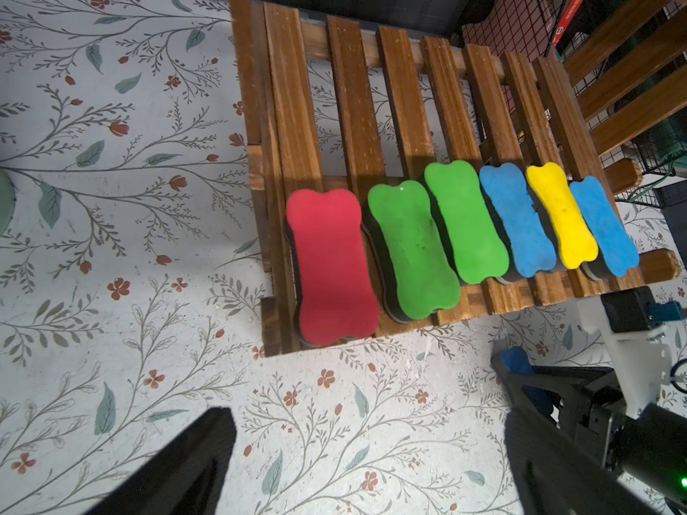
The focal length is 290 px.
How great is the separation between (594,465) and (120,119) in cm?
40.8

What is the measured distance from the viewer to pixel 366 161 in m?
0.18

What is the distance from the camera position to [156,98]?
318 mm

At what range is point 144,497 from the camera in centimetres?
6.4

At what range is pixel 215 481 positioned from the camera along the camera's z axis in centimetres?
9.0

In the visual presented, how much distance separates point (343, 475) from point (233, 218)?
0.25m

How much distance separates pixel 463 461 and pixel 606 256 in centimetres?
23.2

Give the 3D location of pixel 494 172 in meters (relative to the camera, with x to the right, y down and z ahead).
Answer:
(0.096, -0.051, 0.176)

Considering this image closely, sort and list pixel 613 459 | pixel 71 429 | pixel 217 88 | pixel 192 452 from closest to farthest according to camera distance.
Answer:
1. pixel 192 452
2. pixel 613 459
3. pixel 71 429
4. pixel 217 88

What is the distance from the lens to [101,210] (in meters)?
0.28

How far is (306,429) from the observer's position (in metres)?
0.27

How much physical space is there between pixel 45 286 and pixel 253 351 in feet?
0.56

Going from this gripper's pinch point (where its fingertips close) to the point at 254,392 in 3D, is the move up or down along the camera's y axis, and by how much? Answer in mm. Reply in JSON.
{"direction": "down", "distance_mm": 64}

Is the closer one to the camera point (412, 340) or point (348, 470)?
point (348, 470)

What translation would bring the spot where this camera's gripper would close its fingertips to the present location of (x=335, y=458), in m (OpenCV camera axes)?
(-0.014, 0.123, 0.171)

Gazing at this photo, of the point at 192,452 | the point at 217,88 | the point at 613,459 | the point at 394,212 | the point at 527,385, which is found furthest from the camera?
the point at 217,88

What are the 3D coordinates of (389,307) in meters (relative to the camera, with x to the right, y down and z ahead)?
(0.023, 0.023, 0.141)

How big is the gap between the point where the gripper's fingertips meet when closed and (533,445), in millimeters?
49

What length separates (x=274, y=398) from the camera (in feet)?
0.88

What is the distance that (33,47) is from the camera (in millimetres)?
302

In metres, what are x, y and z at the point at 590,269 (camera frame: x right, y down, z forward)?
(0.176, 0.008, 0.192)

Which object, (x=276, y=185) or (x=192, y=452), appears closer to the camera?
(x=192, y=452)

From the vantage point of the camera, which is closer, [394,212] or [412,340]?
[394,212]

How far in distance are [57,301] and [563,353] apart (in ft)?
1.75

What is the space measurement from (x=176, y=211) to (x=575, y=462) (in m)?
0.33

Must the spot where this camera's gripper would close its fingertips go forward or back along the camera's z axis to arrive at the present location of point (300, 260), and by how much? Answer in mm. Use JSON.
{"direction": "forward", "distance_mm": 36}

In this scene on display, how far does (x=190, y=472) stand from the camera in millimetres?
78
